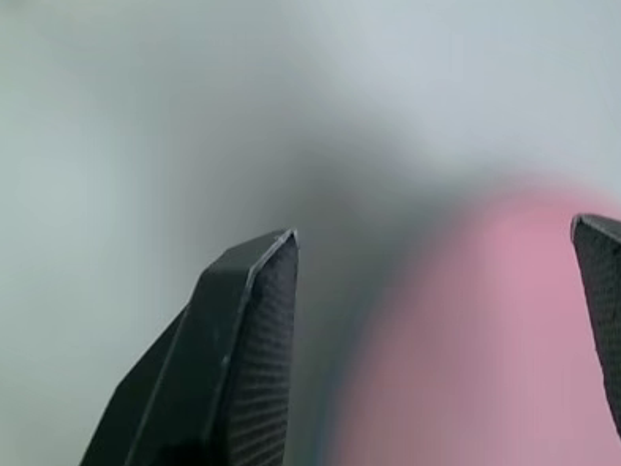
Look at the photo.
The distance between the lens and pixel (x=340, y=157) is 0.207 m.
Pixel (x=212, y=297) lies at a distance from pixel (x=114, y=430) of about 0.017 m.
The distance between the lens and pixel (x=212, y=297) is 0.074 m.
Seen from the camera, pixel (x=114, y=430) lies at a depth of 0.065 m.
